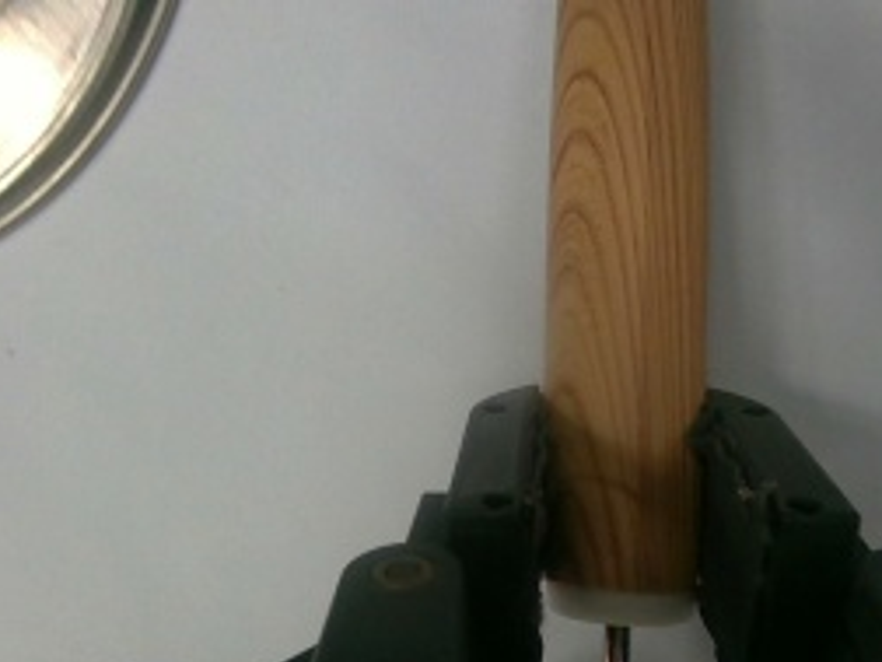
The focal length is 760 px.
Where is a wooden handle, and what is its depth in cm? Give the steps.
Location: (628, 208)
Opposite edges: (551, 311), (701, 311)
Apparent size = 701 - 551 = 150 px
Physical size: about 1.8 cm
Distance = focal length * physical size / apparent size = 760 * 1.8 / 150 = 9.1 cm
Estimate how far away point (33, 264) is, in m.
0.137
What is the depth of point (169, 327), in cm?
13.3
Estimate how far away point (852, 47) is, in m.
0.110
